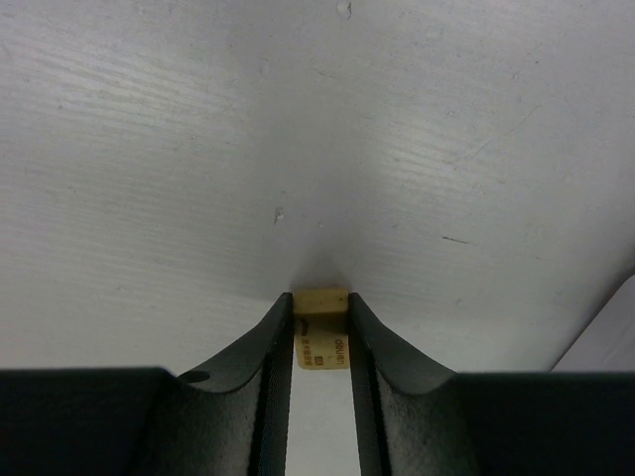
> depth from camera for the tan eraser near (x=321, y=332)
approx. 14.3 cm
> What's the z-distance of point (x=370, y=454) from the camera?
approx. 8.1 cm
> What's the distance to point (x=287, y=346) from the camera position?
approx. 11.5 cm
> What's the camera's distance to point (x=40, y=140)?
approx. 11.9 cm
